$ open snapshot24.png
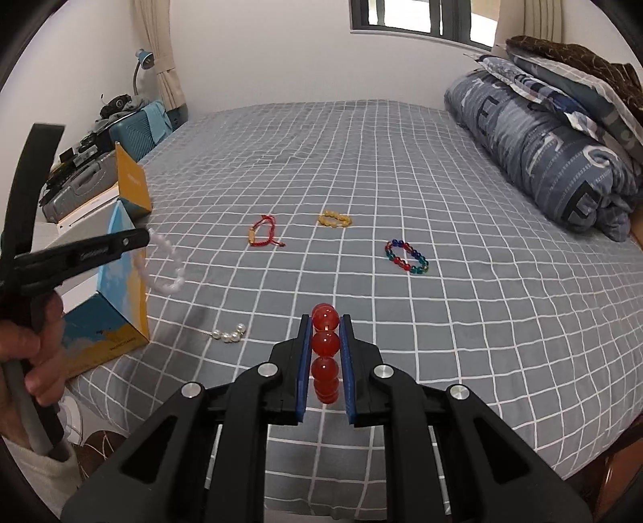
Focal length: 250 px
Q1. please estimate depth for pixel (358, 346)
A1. roughly 3.6 inches

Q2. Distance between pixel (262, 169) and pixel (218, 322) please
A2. roughly 18.7 inches

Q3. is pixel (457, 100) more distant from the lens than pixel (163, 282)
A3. yes

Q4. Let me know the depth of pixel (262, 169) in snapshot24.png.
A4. roughly 24.7 inches

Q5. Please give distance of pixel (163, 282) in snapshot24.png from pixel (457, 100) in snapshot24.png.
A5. roughly 46.2 inches

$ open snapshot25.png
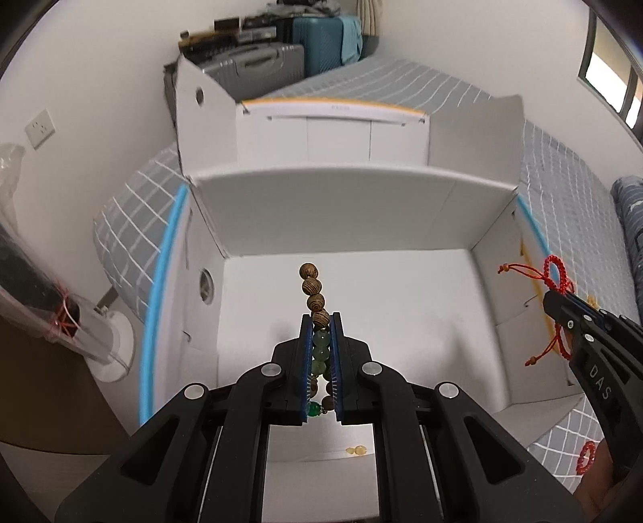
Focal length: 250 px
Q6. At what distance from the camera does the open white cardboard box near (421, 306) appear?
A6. roughly 10.2 inches

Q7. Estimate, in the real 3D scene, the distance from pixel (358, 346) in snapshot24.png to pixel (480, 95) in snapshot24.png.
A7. roughly 39.2 inches

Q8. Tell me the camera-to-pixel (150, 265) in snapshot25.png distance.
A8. roughly 10.6 inches

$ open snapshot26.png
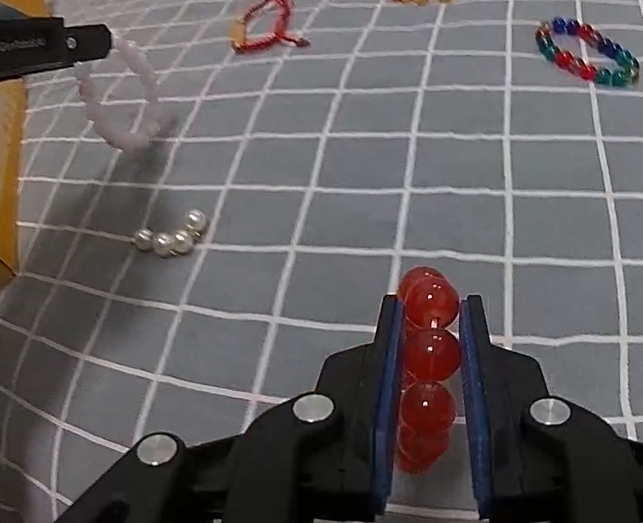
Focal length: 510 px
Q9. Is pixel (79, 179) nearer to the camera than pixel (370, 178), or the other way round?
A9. pixel (370, 178)

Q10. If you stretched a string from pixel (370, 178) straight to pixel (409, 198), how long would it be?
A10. roughly 1.0 inches

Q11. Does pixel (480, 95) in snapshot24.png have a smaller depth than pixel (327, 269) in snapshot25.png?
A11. no

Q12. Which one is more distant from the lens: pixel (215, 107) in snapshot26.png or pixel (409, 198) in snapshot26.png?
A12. pixel (215, 107) in snapshot26.png

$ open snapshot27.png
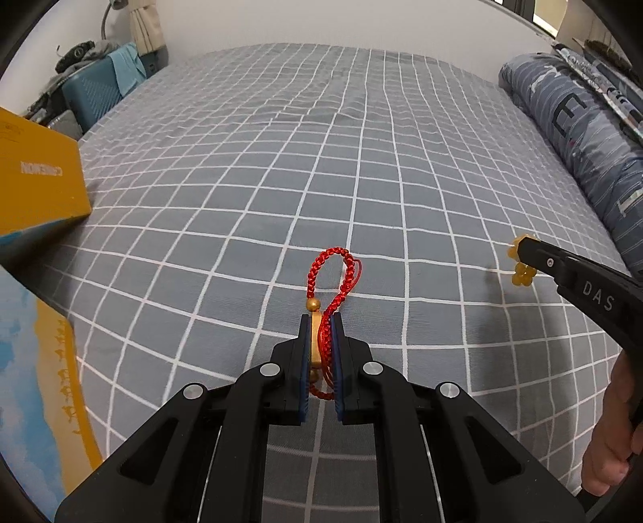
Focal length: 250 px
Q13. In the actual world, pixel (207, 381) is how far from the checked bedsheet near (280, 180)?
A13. roughly 8.1 inches

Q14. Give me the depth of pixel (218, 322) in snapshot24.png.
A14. roughly 11.4 inches

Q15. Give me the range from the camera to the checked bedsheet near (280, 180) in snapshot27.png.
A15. roughly 10.0 inches

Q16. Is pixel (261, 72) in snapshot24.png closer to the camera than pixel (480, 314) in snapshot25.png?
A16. no

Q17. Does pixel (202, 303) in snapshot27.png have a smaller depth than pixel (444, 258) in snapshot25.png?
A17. yes

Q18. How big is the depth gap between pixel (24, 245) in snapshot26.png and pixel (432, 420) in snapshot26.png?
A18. roughly 7.7 inches

